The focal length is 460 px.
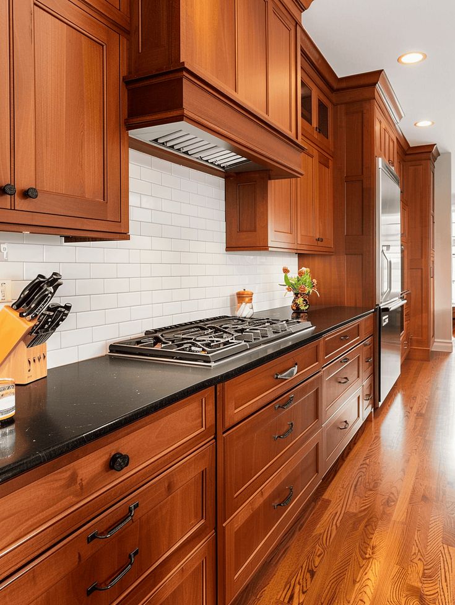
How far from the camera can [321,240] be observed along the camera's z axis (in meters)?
3.72

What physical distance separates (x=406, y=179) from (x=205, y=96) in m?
5.12

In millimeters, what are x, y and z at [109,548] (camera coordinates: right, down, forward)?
(-271, 566, 1071)

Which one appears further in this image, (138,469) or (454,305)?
(454,305)

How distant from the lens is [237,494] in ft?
5.30

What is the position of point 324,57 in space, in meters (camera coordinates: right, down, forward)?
(0.71, -1.80, 3.41)

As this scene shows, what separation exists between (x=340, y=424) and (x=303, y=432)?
704mm

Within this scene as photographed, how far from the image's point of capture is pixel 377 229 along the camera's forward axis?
382 cm

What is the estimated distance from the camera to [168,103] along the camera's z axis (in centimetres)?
158

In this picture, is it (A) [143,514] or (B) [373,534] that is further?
(B) [373,534]

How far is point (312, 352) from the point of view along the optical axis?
2.31m

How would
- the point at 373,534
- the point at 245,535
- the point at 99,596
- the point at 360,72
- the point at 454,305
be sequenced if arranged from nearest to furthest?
the point at 99,596, the point at 245,535, the point at 373,534, the point at 360,72, the point at 454,305

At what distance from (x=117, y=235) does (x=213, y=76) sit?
748 millimetres

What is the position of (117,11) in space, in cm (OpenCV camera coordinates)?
(-36, -96, 153)

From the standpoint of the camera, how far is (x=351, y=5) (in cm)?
275

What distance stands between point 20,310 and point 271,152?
1.46 m

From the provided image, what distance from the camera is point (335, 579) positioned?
188 cm

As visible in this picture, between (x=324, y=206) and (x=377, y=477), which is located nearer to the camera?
(x=377, y=477)

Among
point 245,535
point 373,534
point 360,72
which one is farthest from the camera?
point 360,72

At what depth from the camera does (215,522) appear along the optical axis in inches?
59.3

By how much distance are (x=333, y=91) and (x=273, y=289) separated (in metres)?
1.80

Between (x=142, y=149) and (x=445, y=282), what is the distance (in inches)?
221

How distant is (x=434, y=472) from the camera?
2812 millimetres
